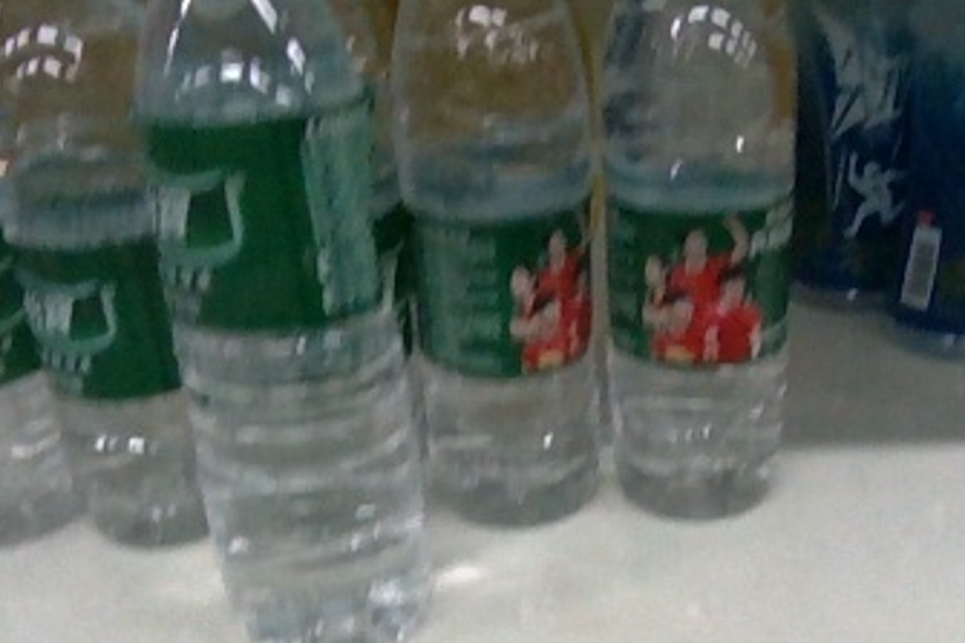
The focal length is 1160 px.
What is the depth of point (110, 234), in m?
0.354
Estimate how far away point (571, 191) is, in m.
0.365
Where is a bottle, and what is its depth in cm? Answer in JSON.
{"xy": [252, 102], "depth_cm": 26.9}
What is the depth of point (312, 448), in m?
0.320
